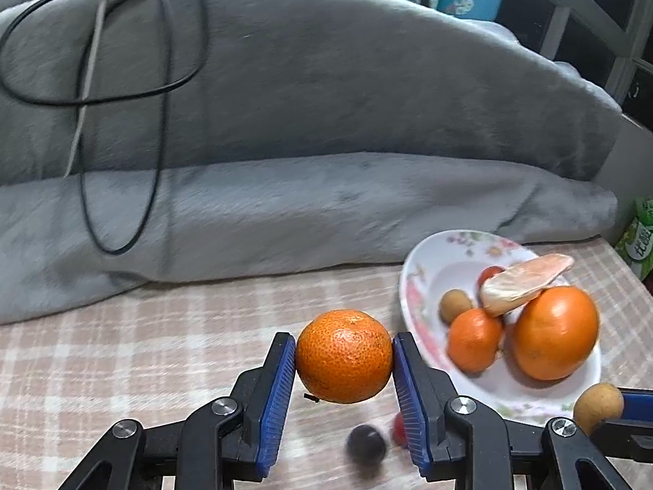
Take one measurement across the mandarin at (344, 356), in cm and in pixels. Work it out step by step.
Real size ~ 3.4 cm
Opposite edges: (344, 309), (344, 404)
Apparent size = 404 - 309 = 95 px
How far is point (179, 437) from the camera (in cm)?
6.7
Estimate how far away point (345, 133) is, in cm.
24.8
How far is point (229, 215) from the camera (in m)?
0.203
